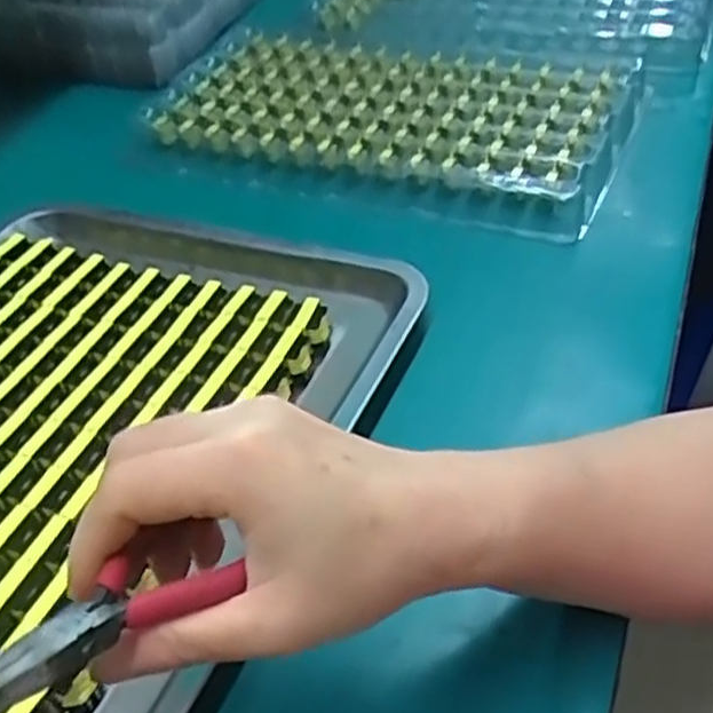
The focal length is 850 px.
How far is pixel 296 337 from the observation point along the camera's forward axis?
1.463 ft

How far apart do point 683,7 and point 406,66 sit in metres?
0.232

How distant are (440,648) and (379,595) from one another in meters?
0.104

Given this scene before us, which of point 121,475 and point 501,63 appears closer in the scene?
point 121,475

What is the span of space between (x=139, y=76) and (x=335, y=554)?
24.54 inches

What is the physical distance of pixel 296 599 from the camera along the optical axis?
0.760 feet

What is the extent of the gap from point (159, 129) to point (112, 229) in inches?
4.45

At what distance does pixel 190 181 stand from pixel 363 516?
45.7 cm

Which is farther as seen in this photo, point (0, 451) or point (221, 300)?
point (221, 300)

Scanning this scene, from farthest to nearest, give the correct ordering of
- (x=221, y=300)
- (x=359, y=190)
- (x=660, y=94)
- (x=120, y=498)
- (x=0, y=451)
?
(x=660, y=94) > (x=359, y=190) > (x=221, y=300) > (x=0, y=451) > (x=120, y=498)

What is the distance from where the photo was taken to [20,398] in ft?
1.442

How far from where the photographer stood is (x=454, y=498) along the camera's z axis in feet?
0.832

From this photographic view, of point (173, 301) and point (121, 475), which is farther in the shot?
point (173, 301)

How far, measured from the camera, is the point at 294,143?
61.3 cm

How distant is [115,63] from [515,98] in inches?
13.64

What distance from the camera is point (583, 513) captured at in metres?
0.270

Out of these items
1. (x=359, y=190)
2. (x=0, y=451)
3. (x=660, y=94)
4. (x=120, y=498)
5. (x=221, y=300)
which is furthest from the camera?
(x=660, y=94)

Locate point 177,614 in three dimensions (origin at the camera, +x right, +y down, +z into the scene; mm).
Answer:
(-50, 71, 230)

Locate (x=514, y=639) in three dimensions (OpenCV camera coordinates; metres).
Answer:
(0.062, 0.112, 0.323)

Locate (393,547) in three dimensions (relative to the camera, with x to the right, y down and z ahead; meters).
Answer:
(0.011, 0.056, 0.240)

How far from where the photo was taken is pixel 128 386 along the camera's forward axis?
43.9 cm

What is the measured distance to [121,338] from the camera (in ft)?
1.534

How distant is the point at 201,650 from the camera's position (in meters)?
0.229
